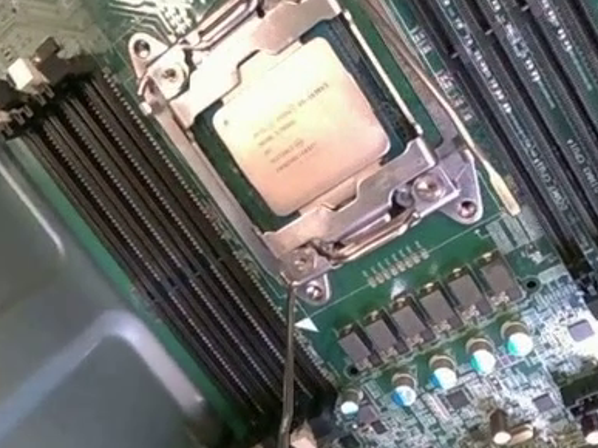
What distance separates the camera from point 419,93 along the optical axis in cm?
17.7

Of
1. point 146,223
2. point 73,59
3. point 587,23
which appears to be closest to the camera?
point 587,23

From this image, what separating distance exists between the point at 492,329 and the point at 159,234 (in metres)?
0.12

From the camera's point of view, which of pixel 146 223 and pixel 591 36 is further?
pixel 146 223

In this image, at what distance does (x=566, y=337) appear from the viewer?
0.19m

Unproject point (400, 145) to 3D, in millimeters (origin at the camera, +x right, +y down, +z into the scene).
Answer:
(30, -22, 180)

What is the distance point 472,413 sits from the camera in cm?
20.9

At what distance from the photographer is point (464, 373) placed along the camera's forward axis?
8.04 inches

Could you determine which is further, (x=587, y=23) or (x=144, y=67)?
(x=144, y=67)

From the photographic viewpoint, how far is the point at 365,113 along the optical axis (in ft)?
0.58

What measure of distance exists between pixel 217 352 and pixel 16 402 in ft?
0.25

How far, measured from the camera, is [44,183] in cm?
21.1

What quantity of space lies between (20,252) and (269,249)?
8.1 cm

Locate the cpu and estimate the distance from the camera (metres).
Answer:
(299, 128), 0.181 metres

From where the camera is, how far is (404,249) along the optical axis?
0.638 ft

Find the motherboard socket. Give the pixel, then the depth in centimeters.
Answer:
(413, 190), 18.1 centimeters

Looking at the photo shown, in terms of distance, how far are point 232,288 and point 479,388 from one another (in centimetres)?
9.2

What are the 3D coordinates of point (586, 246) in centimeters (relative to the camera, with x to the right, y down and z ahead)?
(8.4, 0.7, 17.9)

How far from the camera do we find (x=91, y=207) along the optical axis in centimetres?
20.6
